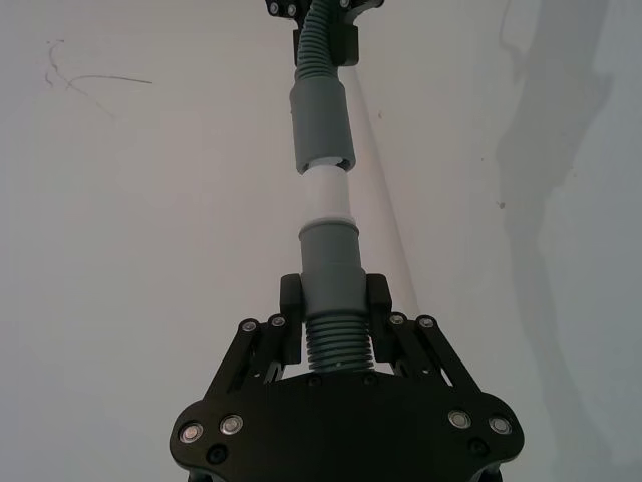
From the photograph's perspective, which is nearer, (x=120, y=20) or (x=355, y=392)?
(x=355, y=392)

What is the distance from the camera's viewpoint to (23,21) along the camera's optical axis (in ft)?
1.822

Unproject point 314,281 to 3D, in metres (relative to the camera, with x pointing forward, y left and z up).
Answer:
(0.157, 0.002, -0.015)

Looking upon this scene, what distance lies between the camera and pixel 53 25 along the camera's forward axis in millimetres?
563

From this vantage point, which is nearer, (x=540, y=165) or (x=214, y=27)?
(x=540, y=165)

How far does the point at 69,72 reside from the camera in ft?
1.803

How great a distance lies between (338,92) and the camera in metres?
0.181

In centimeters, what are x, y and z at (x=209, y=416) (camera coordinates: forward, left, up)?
(10.3, 2.9, -4.6)

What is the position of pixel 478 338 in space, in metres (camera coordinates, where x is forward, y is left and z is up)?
(0.280, -0.113, -0.068)

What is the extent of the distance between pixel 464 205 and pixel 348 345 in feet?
0.686

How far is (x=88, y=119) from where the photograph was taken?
1.765ft

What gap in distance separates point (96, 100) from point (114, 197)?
0.148m

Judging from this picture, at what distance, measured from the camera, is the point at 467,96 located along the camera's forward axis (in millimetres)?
329

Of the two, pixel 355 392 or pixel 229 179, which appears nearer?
pixel 355 392

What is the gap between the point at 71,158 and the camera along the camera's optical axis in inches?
20.48

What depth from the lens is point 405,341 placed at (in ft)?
0.452

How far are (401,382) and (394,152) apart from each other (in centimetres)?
38.6

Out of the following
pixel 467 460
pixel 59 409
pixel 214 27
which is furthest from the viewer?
pixel 214 27

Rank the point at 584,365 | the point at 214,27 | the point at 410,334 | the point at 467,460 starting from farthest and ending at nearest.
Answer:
the point at 214,27 > the point at 584,365 > the point at 410,334 > the point at 467,460

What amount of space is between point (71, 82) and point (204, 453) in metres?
0.618

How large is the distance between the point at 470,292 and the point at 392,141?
24.1cm

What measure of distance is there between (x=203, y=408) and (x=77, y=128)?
1.830 feet

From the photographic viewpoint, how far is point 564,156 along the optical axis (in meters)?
0.228
